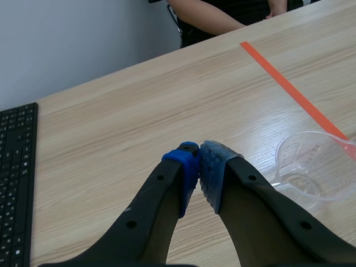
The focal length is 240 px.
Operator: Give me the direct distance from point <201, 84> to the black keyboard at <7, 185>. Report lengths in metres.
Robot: About 0.425 metres.
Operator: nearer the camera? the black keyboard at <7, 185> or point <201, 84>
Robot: The black keyboard at <7, 185>.
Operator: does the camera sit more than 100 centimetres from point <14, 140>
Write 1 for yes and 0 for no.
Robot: 0
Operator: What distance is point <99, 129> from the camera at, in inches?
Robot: About 19.7 inches.
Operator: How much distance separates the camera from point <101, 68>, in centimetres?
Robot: About 89.2 centimetres.
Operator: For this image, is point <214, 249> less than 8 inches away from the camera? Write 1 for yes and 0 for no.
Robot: 0
